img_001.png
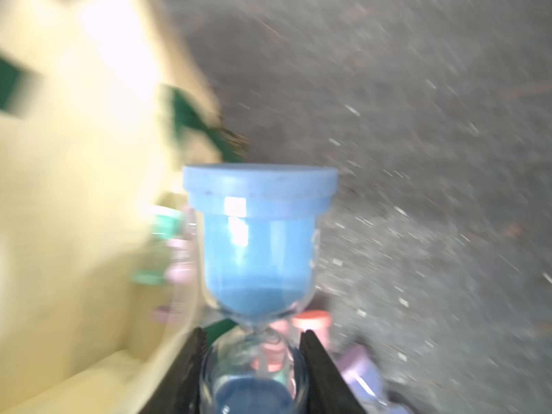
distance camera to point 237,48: 417 millimetres
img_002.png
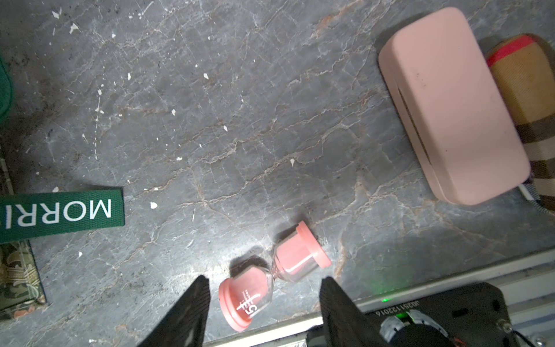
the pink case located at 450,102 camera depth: 173 millimetres
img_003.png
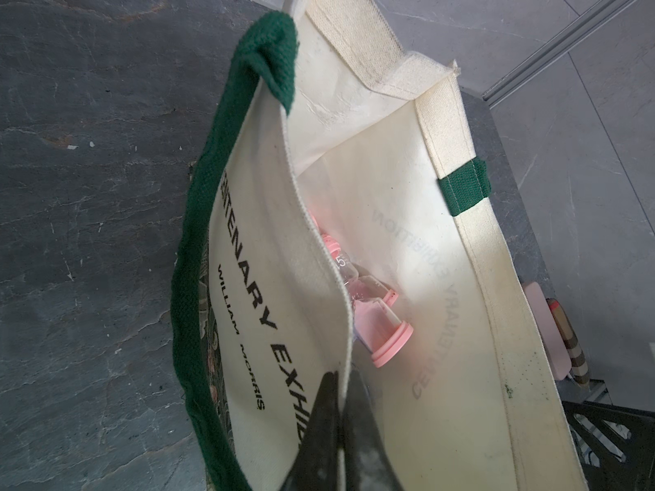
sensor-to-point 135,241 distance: 265 millimetres
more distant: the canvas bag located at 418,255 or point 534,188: Point 534,188
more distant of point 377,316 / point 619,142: Point 619,142
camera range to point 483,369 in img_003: 210 millimetres
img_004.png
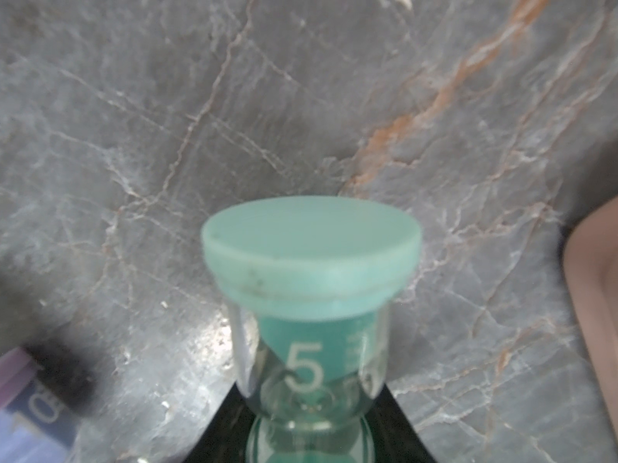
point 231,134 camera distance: 71 millimetres
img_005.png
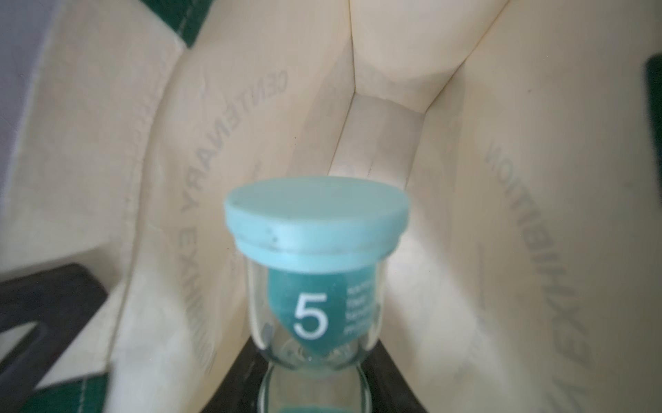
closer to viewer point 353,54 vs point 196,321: Point 196,321
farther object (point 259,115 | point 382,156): Point 382,156
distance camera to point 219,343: 145 millimetres
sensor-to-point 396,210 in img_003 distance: 240 millimetres
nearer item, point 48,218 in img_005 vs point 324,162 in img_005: Point 48,218 in img_005
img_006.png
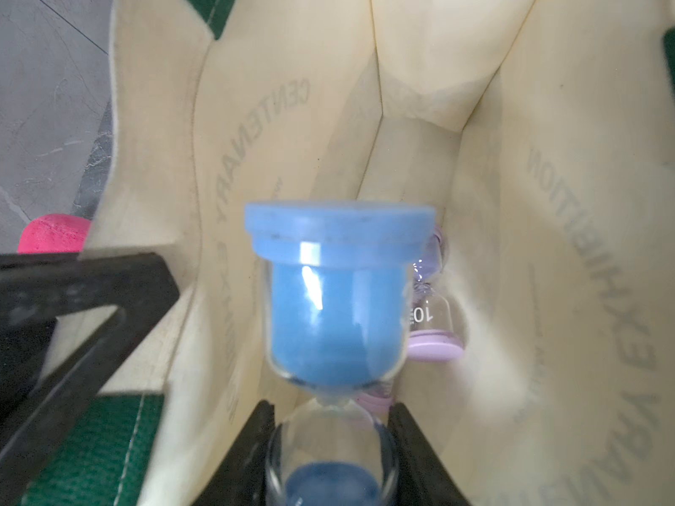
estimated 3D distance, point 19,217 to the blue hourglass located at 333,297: 532 millimetres
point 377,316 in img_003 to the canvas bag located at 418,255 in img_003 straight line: 67 millimetres
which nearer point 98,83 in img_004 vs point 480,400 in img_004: Point 98,83 in img_004
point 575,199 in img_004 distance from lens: 76 millimetres
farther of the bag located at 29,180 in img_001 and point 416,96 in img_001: Point 416,96 in img_001
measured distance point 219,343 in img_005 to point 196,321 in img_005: 36 millimetres
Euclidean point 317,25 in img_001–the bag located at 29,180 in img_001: 448 millimetres
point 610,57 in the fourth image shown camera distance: 65 millimetres
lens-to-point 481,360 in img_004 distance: 95 millimetres
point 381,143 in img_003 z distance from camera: 213 millimetres
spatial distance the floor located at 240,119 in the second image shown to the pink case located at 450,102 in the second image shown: 197 millimetres
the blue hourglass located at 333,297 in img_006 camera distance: 66 millimetres
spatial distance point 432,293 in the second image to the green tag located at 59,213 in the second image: 385 millimetres
